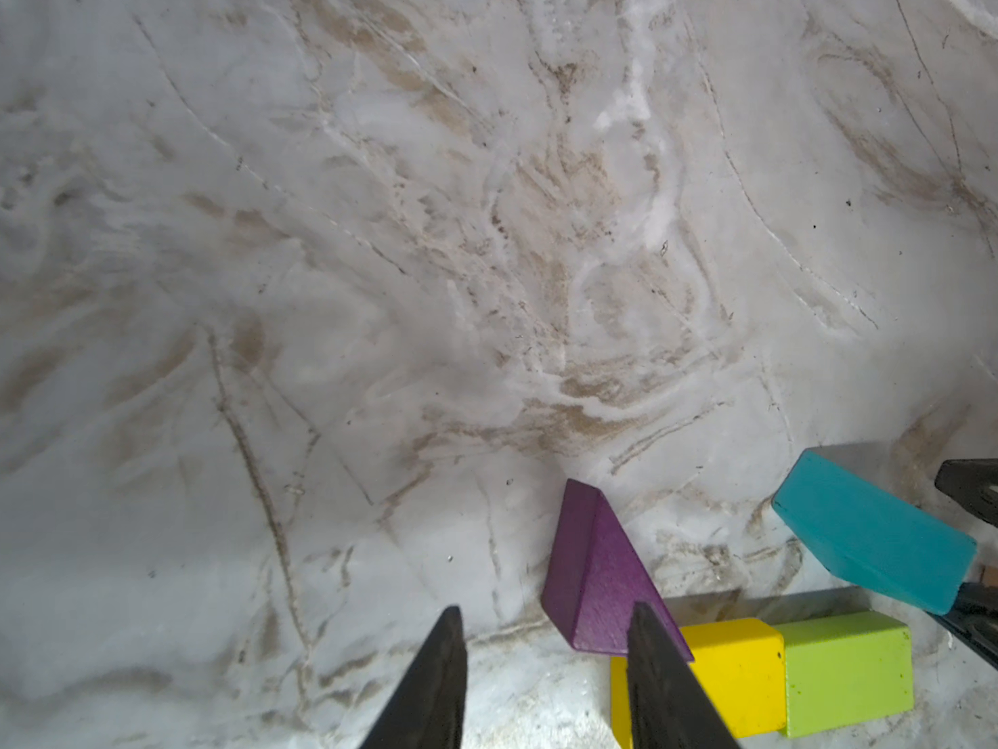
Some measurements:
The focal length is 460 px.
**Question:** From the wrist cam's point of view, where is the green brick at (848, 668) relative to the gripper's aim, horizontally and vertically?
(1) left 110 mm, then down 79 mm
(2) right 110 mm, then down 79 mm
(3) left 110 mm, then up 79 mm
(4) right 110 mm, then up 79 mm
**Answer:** 2

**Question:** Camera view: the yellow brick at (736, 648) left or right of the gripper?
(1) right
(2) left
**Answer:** 1

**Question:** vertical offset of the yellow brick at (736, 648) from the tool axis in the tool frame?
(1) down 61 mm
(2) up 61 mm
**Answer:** 1

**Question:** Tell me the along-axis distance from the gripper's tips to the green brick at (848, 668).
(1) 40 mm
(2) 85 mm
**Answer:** 1

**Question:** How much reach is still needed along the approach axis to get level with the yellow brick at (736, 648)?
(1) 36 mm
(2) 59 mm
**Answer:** 1

